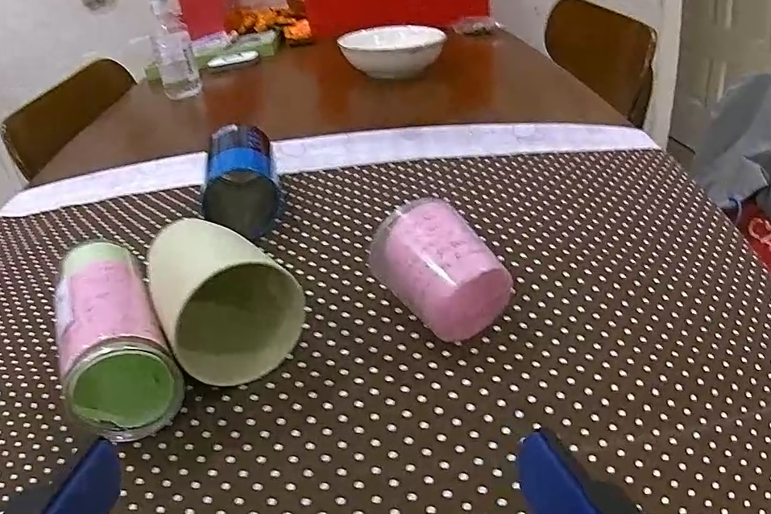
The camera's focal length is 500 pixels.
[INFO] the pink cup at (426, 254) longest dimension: 8.8 centimetres.
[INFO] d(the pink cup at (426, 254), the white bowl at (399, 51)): 50.7 centimetres.
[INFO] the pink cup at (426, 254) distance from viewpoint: 27.6 centimetres.
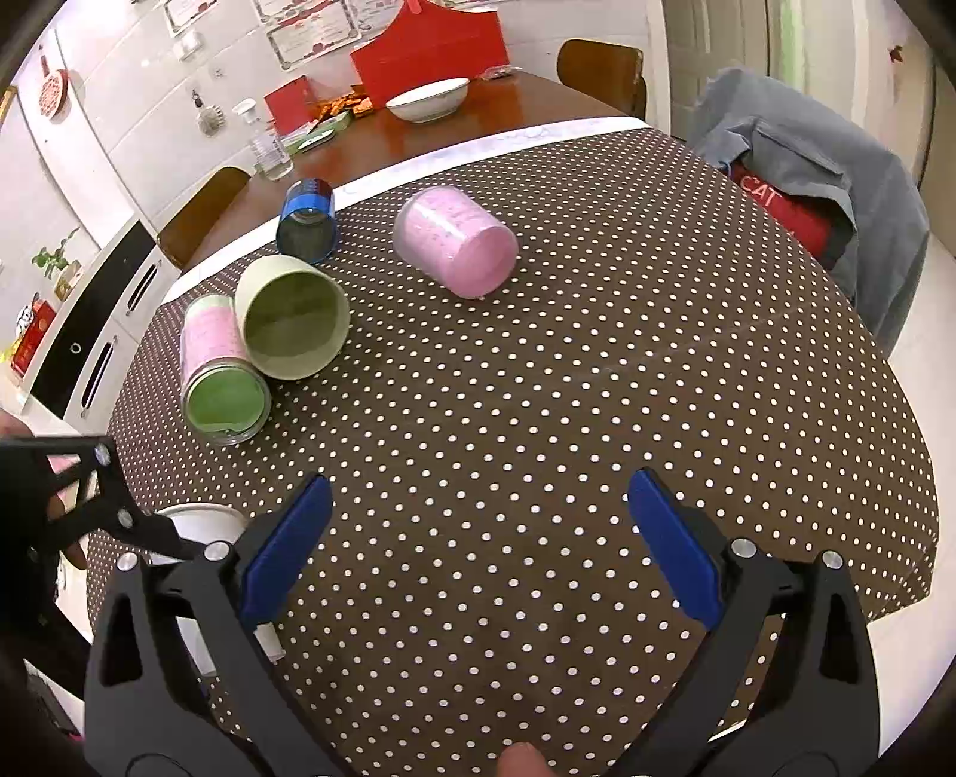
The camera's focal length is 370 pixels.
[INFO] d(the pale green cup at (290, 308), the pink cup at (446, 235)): 15.4 centimetres.
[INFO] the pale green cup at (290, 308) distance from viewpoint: 28.0 centimetres.
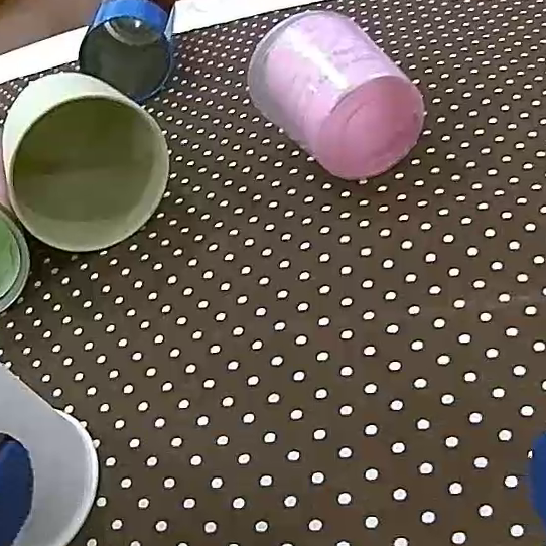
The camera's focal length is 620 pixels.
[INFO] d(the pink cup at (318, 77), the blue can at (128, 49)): 17.9 centimetres.
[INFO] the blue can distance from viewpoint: 38.9 centimetres.
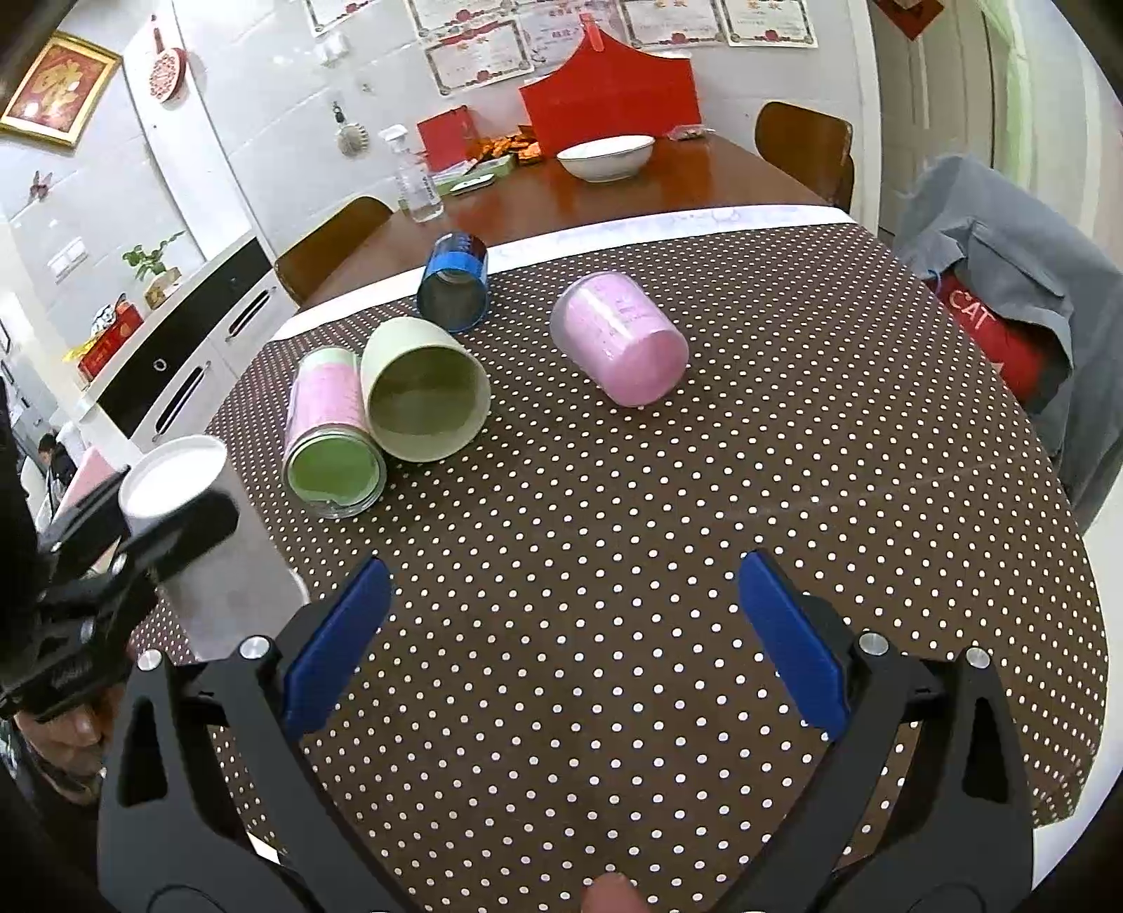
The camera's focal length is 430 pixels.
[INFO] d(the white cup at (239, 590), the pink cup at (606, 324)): 22.5 centimetres.
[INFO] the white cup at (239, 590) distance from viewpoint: 12.4 centimetres.
